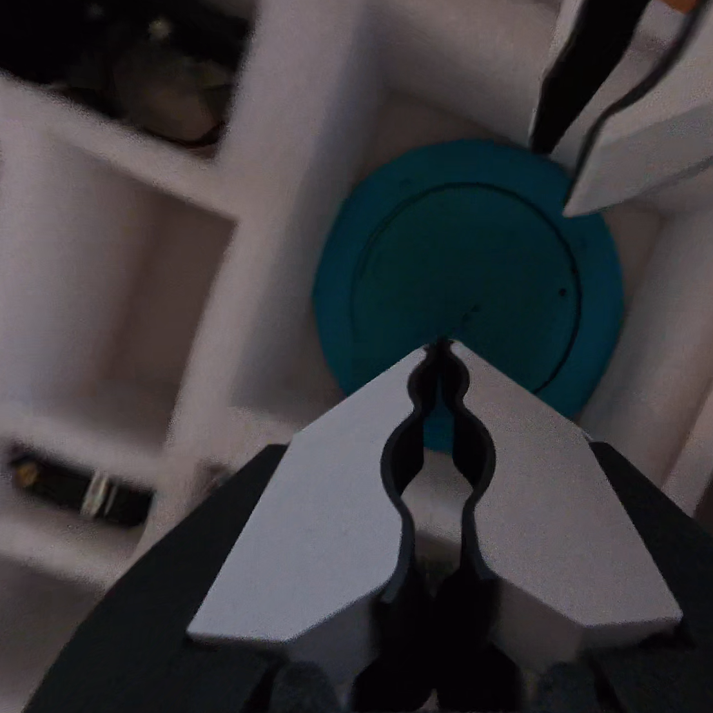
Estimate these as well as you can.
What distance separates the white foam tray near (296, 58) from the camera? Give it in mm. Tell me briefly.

About 147 millimetres.

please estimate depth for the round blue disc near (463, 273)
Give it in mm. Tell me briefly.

The camera is 201 millimetres from the round blue disc near (463, 273).

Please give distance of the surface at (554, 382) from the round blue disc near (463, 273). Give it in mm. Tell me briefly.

About 56 millimetres apart.

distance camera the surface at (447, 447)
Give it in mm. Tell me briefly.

It's about 202 millimetres away.

